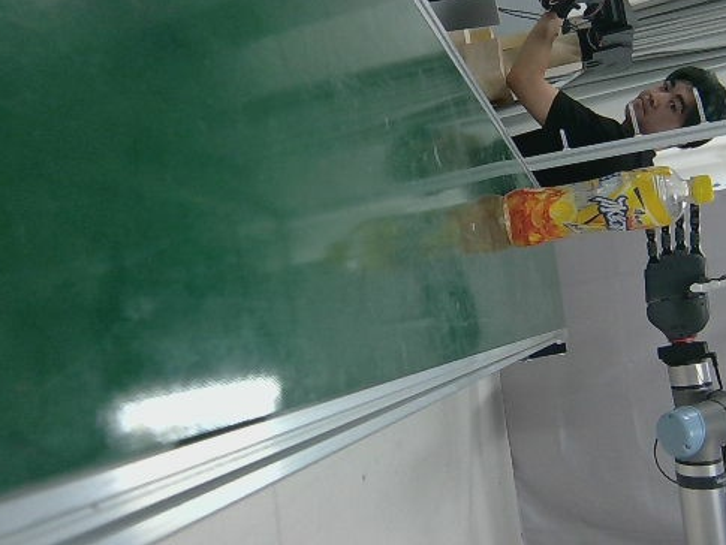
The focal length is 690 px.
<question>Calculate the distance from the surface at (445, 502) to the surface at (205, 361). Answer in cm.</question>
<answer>97.7 cm</answer>
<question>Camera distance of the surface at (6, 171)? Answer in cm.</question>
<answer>12.4 cm.</answer>
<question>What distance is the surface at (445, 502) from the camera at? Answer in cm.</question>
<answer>Looks like 107.5 cm.</answer>
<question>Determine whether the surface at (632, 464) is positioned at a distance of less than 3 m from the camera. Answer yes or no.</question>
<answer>yes</answer>
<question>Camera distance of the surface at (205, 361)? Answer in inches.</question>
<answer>I'd estimate 6.8 in.</answer>
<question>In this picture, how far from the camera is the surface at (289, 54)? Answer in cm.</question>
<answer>About 24.6 cm from the camera.</answer>
